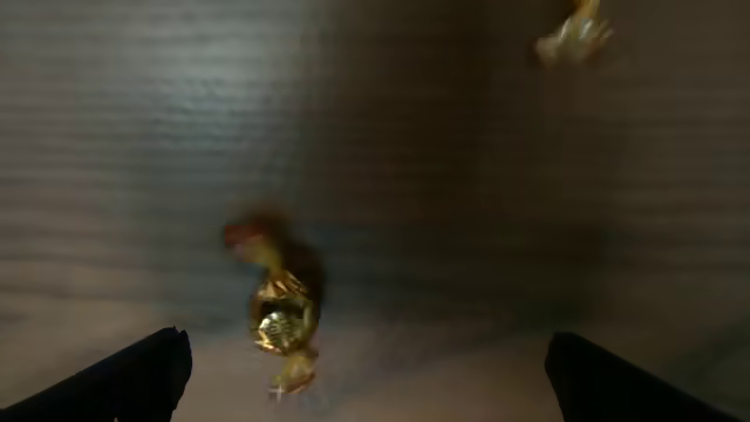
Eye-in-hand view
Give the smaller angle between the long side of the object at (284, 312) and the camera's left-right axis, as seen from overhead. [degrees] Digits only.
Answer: 82
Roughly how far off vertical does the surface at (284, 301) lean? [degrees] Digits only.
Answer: 69
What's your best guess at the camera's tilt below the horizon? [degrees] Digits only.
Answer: 72
